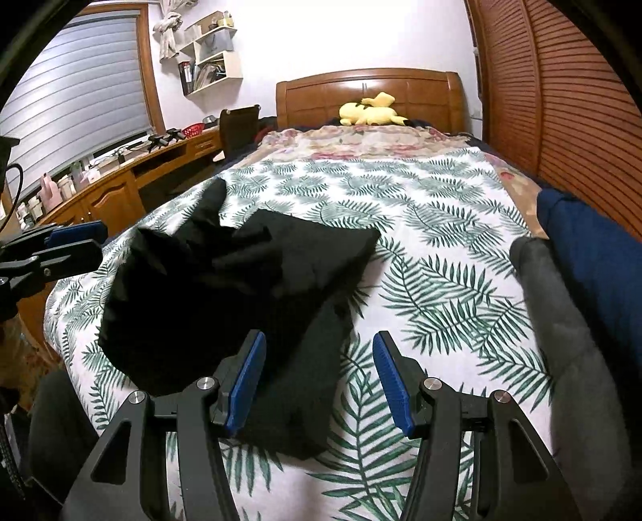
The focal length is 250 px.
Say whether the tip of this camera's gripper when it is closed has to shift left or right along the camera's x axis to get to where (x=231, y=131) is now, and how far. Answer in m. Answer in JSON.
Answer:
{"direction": "left", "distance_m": 0.529}

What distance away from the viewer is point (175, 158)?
148.2 cm

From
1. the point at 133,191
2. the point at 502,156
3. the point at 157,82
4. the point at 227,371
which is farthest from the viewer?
the point at 157,82

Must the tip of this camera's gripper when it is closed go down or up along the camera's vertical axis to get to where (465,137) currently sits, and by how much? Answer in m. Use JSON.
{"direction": "up", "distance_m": 0.819}

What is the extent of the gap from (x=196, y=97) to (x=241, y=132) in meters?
1.434

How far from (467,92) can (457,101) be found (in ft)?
0.440

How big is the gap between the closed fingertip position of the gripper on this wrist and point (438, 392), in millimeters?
69

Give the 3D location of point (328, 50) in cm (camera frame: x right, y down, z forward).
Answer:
(8.0, -169.8, 146.2)

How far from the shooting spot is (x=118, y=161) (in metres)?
1.388

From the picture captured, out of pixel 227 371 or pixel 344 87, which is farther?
pixel 344 87

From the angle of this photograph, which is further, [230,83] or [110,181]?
[230,83]

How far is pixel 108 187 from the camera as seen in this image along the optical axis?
106.1 cm

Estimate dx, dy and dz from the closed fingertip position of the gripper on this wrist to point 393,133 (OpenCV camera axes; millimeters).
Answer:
(420, -810, 1151)

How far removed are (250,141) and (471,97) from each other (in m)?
1.594

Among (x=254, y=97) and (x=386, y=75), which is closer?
(x=386, y=75)

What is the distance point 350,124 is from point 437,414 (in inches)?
68.42

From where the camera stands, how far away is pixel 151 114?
5.735 feet

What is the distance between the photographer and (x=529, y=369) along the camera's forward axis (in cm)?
17.5

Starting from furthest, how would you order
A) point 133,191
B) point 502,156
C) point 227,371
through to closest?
point 133,191, point 502,156, point 227,371

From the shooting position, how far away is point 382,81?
4.622ft

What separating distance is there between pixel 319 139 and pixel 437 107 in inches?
34.19

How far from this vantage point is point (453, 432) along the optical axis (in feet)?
0.182

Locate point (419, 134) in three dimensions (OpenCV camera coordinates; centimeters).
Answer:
(56.4, -76.0, 123.4)

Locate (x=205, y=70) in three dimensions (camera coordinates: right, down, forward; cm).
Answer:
(-114.6, -202.8, 185.2)

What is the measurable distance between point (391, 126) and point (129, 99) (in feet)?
7.272

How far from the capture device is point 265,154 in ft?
4.342

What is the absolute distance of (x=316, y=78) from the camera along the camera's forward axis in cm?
157.9
